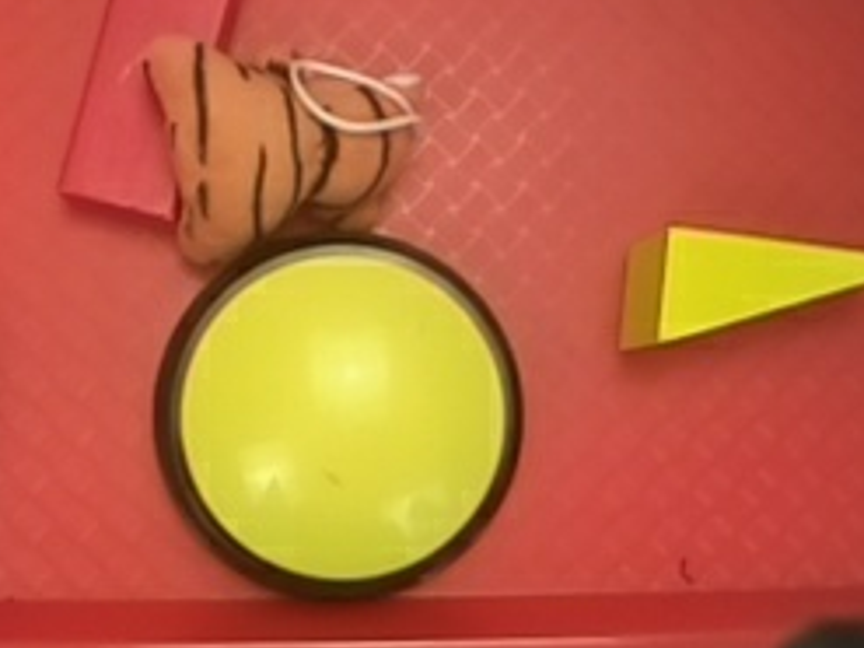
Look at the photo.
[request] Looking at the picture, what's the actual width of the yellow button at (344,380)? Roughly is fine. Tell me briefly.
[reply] Probably around 8 cm.
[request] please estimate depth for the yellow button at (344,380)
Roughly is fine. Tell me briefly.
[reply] Estimated at 25 cm.
